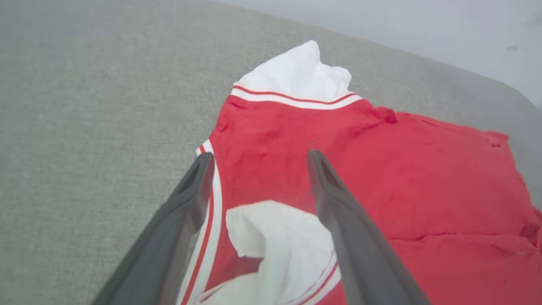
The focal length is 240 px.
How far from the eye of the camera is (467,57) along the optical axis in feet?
2.18

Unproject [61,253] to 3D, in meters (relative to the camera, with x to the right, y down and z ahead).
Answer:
(-0.144, 0.070, 0.161)

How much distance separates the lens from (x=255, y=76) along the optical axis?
0.884 feet

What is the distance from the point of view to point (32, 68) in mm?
222

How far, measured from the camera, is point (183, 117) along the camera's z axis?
232 mm

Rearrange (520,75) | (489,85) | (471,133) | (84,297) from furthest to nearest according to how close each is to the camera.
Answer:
(520,75)
(489,85)
(471,133)
(84,297)

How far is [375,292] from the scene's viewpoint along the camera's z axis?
0.186ft

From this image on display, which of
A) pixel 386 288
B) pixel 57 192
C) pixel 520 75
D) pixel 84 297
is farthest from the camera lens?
pixel 520 75

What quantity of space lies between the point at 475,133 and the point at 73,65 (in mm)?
532

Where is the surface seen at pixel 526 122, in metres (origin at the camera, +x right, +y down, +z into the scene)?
(0.507, -0.059, 0.441)

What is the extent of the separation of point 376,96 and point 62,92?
366 millimetres

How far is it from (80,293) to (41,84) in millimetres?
194

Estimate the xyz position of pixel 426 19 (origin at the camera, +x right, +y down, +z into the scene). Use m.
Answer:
(0.391, -0.335, 0.564)

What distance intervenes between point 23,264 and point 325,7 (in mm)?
638

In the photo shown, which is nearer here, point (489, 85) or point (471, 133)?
point (471, 133)

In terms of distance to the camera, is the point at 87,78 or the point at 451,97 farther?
the point at 451,97

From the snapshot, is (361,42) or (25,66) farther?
(361,42)

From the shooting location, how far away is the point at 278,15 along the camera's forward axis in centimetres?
54.8

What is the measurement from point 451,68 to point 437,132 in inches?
10.09

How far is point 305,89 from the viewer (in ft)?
0.93

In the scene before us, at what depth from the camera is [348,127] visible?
271mm

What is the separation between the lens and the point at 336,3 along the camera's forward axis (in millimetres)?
528

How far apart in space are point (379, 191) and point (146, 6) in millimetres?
383
